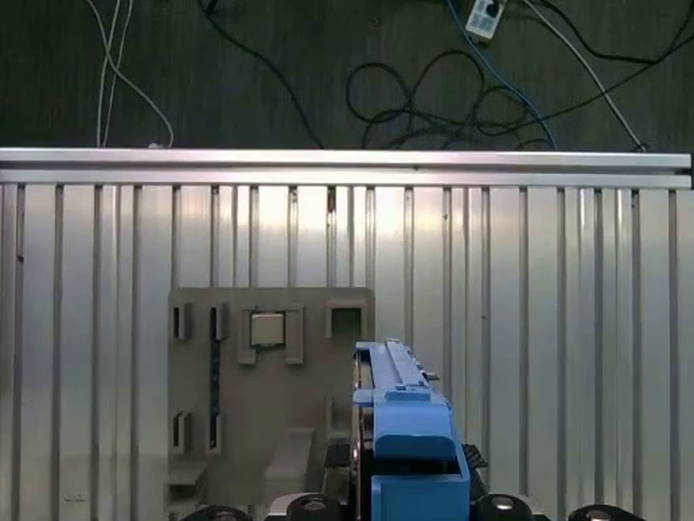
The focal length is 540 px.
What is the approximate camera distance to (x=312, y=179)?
0.555m

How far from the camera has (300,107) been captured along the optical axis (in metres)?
1.408

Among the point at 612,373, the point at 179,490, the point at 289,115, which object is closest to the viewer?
the point at 179,490

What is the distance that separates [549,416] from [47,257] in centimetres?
54.3

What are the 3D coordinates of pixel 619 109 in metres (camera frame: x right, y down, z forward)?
(0.736, -0.407, 1.411)

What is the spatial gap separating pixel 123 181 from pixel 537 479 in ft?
1.730

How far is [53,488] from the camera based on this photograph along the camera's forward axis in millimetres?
546

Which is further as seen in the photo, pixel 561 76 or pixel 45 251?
pixel 561 76

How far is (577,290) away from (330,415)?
11.25 inches

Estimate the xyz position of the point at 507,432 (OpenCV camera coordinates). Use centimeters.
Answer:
(16.6, 17.8, 54.4)

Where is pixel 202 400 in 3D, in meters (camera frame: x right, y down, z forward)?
(-0.144, 0.140, 0.537)

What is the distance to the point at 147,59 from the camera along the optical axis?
4.657 feet

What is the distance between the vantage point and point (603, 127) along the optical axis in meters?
1.407

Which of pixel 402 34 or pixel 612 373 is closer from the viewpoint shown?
pixel 612 373

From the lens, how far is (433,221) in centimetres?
55.4

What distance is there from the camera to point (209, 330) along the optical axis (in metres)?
0.538

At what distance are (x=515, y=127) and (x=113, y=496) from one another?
1.251 m

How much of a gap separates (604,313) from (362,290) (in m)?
0.255

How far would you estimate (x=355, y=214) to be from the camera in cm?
55.5

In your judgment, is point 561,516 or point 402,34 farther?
point 402,34

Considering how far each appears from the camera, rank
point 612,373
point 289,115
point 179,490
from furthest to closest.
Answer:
1. point 289,115
2. point 612,373
3. point 179,490

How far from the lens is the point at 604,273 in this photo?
54.9cm

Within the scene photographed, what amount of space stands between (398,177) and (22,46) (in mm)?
1355
